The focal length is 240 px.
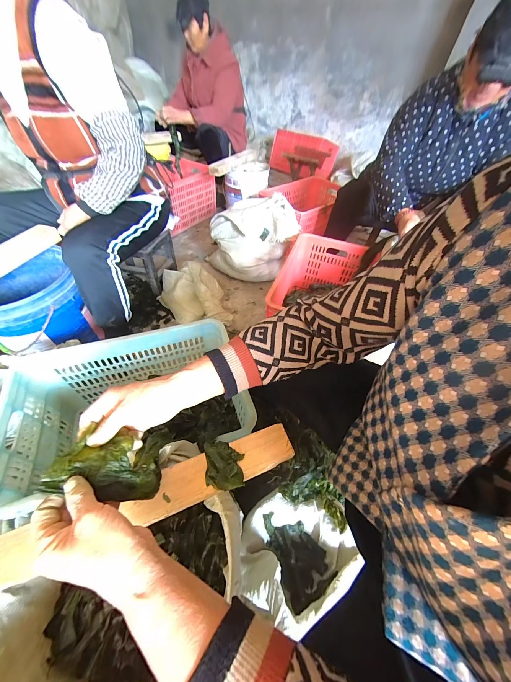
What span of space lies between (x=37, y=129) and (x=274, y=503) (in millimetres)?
1057

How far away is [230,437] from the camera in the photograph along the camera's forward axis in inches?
19.05

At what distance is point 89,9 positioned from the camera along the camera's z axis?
5.380 feet

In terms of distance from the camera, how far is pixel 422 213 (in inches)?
34.59

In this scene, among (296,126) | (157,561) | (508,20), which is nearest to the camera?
(157,561)

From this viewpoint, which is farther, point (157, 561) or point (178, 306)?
point (178, 306)

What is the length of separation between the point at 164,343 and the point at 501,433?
2.175ft

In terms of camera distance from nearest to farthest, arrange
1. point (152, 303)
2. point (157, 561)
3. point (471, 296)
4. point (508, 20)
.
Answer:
point (471, 296) < point (157, 561) < point (508, 20) < point (152, 303)

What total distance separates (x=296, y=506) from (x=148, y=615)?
0.42 metres

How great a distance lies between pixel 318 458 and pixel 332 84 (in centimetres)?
214.8

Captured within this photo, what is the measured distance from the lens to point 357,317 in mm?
284

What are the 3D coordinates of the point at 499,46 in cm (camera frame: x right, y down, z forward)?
(58.1, -70.0, 57.8)

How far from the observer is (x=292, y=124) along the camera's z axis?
1876 millimetres

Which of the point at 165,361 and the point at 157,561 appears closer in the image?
the point at 157,561

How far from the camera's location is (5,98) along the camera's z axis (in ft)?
1.95

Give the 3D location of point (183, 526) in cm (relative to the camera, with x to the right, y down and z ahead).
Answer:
(-12.5, 31.8, 41.8)

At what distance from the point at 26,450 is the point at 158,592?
0.53m

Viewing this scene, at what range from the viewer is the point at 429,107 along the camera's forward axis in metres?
0.72

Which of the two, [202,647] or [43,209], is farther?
[43,209]

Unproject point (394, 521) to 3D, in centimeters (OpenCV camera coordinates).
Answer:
(11.8, 15.3, 20.7)

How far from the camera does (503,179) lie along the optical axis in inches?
6.32

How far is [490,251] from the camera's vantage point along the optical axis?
159 mm

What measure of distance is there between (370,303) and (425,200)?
0.96m
